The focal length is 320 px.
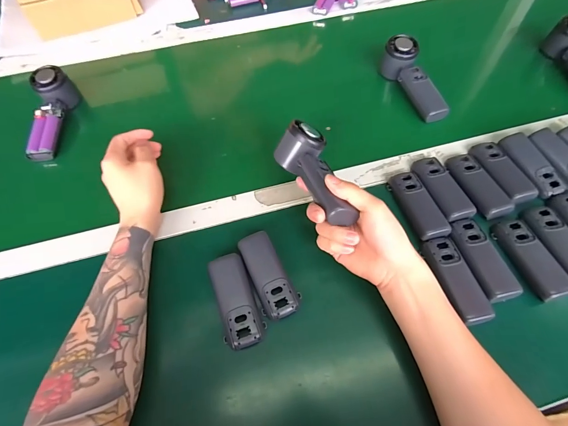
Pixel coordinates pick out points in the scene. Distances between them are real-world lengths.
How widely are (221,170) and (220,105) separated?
200mm

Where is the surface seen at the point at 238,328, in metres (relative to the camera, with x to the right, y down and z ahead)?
(-0.050, 0.127, 0.353)

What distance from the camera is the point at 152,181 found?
0.400 metres

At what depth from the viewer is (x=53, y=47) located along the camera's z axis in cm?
63.1

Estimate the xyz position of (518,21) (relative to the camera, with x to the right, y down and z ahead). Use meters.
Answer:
(0.609, -0.498, 0.835)

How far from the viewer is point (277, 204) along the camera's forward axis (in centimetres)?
45.0

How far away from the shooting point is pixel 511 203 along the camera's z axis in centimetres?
42.0

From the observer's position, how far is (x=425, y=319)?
0.314m

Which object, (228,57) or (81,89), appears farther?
(228,57)

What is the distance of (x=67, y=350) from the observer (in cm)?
29.8

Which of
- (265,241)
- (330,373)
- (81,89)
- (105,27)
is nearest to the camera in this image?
(265,241)

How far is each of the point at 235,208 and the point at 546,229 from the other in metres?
0.402

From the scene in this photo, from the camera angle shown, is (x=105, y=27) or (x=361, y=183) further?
(x=105, y=27)

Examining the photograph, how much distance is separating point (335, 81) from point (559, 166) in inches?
23.99

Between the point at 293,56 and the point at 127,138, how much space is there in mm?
523

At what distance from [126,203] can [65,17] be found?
500mm

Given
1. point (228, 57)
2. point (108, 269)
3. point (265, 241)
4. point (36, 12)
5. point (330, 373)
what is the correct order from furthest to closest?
point (228, 57), point (36, 12), point (330, 373), point (265, 241), point (108, 269)

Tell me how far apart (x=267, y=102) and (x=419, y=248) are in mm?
725

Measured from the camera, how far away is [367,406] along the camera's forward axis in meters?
0.510

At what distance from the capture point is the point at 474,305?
0.358 m

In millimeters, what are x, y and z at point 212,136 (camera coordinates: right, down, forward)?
(-223, -239, 1006)

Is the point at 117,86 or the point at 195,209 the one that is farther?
the point at 117,86

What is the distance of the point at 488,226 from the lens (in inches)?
16.46
